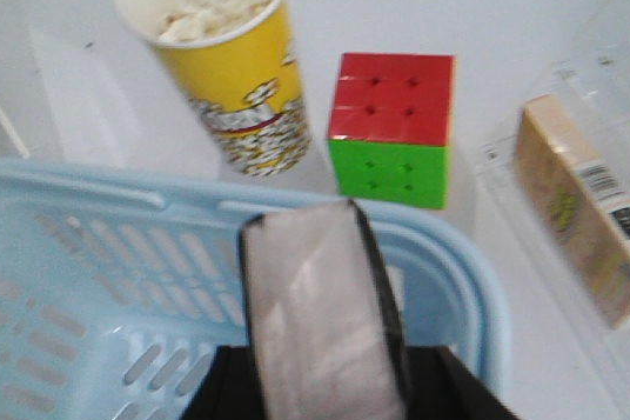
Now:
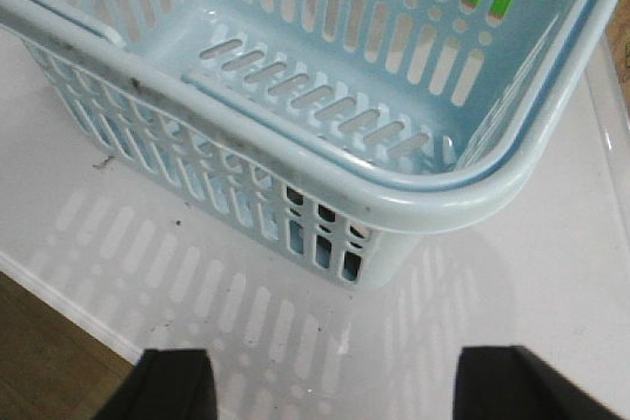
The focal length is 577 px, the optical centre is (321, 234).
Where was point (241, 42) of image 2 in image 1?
[160, 348]
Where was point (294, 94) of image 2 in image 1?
hidden
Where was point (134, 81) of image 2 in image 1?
out of view
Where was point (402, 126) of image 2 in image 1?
hidden
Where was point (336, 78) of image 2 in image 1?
hidden
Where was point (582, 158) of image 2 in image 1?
[549, 351]
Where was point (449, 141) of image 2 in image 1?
hidden
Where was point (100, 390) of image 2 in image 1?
out of view
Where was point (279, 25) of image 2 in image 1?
[190, 321]
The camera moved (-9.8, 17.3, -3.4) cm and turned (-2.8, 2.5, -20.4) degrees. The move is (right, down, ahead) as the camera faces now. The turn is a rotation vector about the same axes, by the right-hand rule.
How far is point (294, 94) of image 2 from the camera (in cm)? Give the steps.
In image 1: hidden, so can't triangulate
Depth by eye ≈ 46.3 cm
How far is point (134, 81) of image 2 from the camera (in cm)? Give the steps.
In image 1: out of view, so can't triangulate
Depth by eye ≈ 23.9 cm
